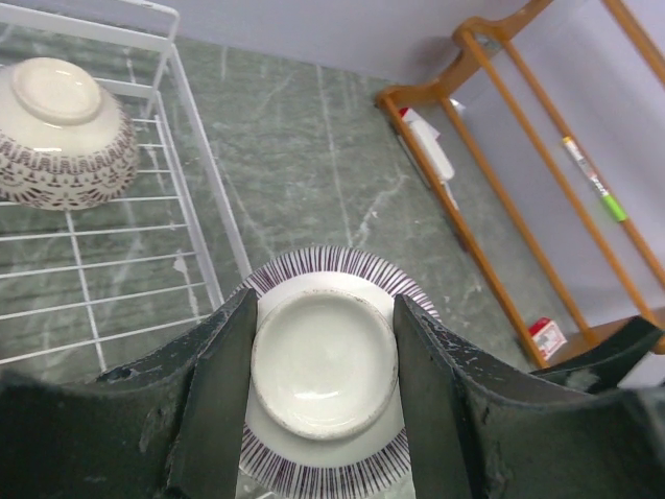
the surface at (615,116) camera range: 62.7 cm
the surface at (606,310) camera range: 64.4 cm
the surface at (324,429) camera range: 13.1 cm
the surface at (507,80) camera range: 64.6 cm
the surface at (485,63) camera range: 55.1 cm
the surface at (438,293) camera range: 53.7 cm
